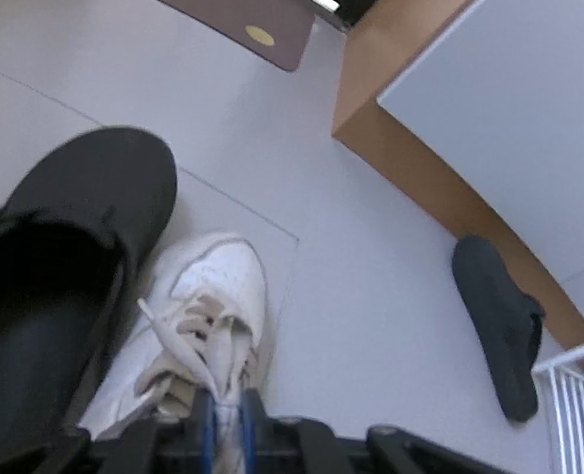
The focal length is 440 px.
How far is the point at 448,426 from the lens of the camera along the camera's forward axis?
1.384 ft

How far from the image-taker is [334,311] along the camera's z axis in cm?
39.7

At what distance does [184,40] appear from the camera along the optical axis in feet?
1.62

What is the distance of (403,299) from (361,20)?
60.1cm

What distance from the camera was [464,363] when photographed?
0.49 meters

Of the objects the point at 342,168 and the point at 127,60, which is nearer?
the point at 127,60

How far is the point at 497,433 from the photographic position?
0.48 metres

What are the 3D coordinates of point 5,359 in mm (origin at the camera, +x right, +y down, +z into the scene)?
(-165, 68, 203)

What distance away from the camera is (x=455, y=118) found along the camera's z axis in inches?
19.41

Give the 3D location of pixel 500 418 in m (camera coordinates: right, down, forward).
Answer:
(0.288, 0.228, 0.494)

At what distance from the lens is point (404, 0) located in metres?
0.61

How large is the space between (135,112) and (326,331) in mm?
273

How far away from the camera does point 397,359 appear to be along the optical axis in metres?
0.42

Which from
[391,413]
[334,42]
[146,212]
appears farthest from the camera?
[334,42]

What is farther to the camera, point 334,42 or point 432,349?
point 334,42

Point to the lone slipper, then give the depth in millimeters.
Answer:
[499,329], 517 millimeters

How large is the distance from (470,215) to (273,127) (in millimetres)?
313

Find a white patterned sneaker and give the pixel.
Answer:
[216,281]

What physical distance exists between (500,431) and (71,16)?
2.395 ft

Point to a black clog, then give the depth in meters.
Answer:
[39, 293], 0.227 meters
